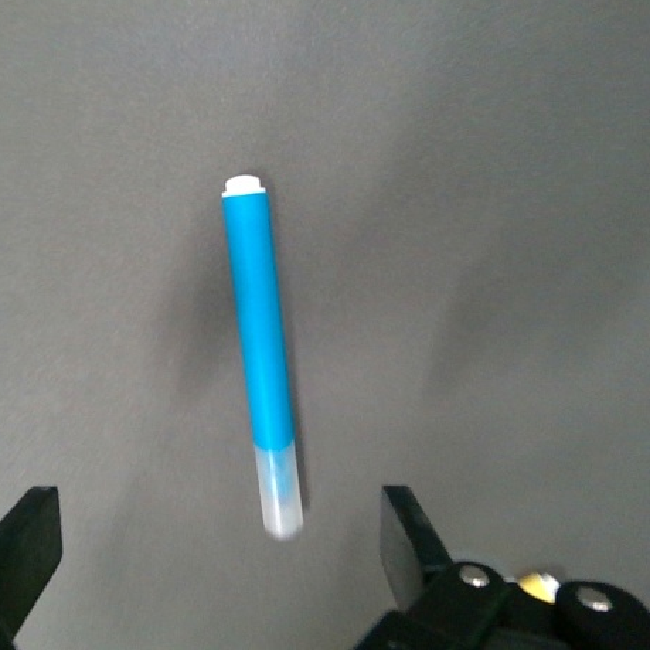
Side to side, the width of the blue marker is about 1.5 centimeters.
Along the camera's viewing axis, the blue marker is 18.1 centimeters out.
Along its longest axis, the blue marker measures 13.9 centimeters.
